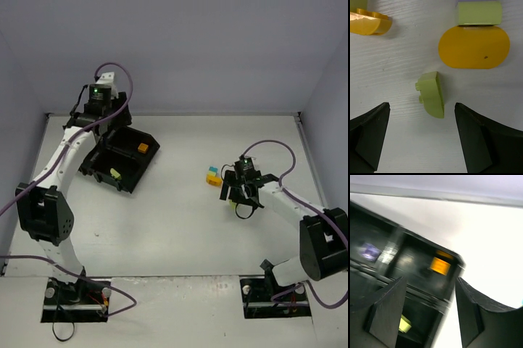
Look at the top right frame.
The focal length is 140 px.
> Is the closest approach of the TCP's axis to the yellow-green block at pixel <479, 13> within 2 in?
No
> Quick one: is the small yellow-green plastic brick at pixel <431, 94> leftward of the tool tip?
No
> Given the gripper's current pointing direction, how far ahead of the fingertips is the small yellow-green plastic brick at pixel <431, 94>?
0.9 cm
